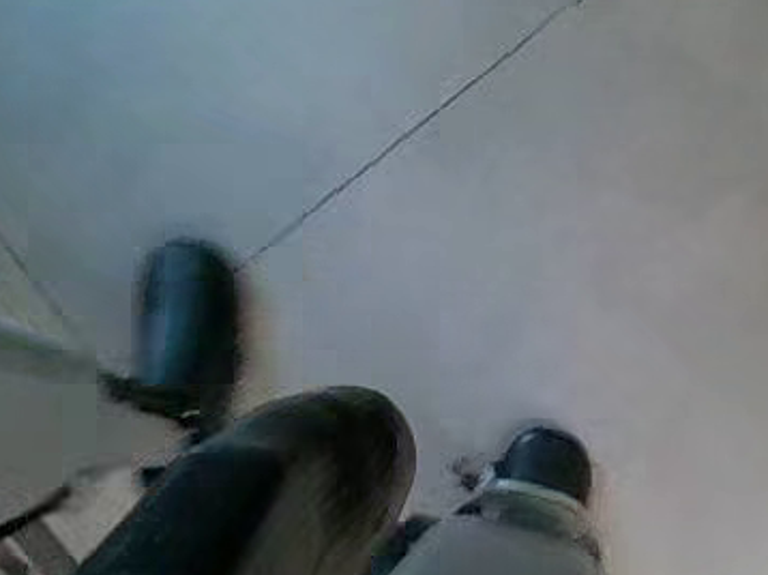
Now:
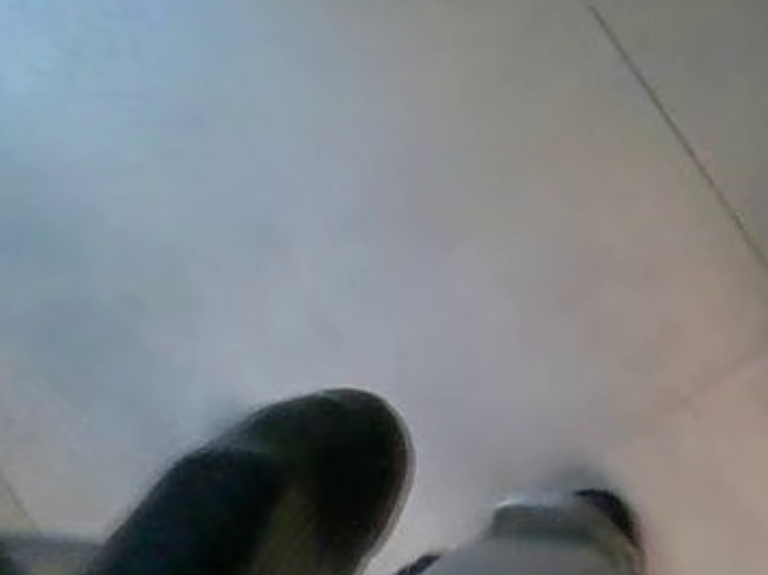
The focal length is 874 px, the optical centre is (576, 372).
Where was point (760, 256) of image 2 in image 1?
out of view
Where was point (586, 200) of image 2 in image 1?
out of view
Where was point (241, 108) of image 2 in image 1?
out of view
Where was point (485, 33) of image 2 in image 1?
out of view
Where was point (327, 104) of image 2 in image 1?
out of view
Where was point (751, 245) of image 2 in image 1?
out of view
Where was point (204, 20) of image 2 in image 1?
out of view
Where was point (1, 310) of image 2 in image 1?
out of view
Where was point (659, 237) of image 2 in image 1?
out of view
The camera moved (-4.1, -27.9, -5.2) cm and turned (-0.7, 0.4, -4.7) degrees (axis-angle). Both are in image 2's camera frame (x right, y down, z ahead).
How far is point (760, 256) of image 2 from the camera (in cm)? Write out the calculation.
In image 1: out of view, so can't triangulate
Depth by eye ≈ 64.3 cm
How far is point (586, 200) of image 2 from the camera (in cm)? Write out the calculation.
In image 1: out of view, so can't triangulate
Depth by eye ≈ 63.7 cm
